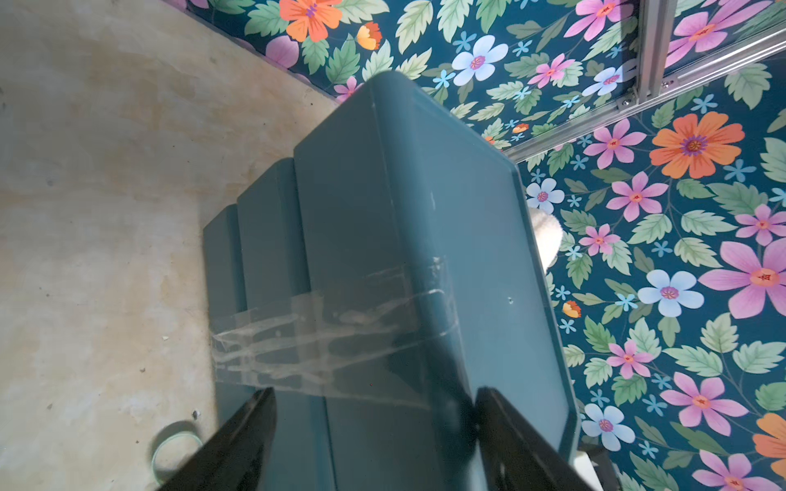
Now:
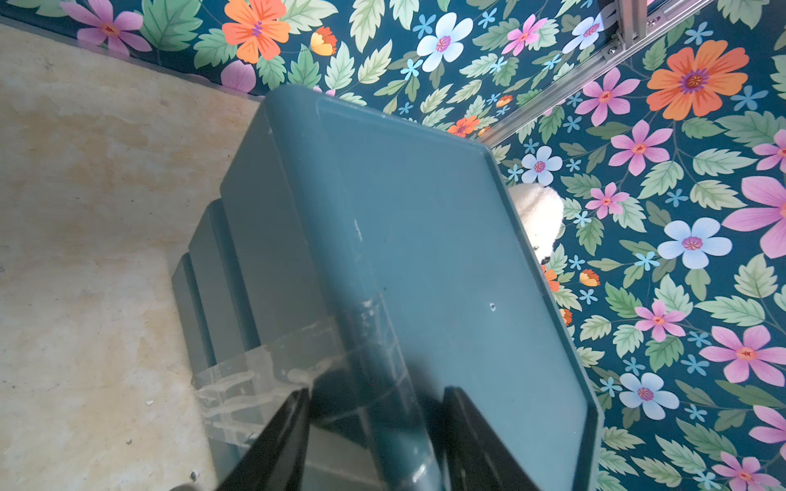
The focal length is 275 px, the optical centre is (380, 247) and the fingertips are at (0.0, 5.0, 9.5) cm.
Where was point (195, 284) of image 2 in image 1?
[238, 233]
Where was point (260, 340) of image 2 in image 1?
[311, 286]
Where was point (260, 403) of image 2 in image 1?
[299, 344]
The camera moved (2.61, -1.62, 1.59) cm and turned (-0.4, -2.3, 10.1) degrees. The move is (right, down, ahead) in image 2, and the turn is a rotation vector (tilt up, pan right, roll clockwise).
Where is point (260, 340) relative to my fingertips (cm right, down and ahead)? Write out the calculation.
In image 1: (311, 286)
Lens distortion: small
Corrected for the turn = (311, 286) rotated by (0.4, 2.3, -10.1) degrees = (330, 294)
Shift in x = 330 - 260 = 70 px
Pixels from centre = 330 - 380 = -50 px
Depth = (focal length · move right - pixels from centre · move ahead) / shift = (275 · 2.61 - (-50) · 1.59) / 70 = (717.75 - (-79.5)) / 70 = 797.25 / 70 = 11.4 cm
Right of the camera ≈ -5.0 cm
Down from the camera ≈ 3.6 cm
Offset = (right, down, depth) - fingertips = (-5.0, 3.6, 11.4) - (0.0, 5.0, 9.5) = (-5.0, -1.4, 1.9) cm
Is that point where the fingertips would close? no
